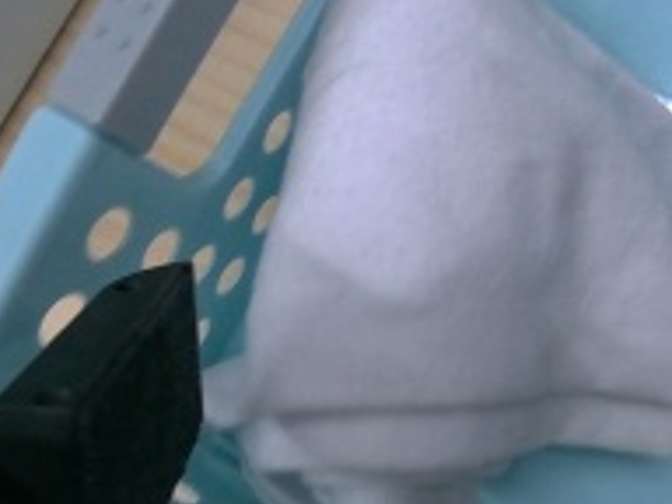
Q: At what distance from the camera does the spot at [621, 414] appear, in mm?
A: ~147 mm.
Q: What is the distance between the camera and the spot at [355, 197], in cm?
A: ~11.8 cm.
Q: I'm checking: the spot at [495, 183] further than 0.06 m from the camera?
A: Yep.
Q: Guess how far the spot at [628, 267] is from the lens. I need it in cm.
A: ~13.4 cm.
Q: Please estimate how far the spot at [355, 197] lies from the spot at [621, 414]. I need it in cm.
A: ~7.3 cm.
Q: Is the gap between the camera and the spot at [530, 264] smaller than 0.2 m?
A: Yep.
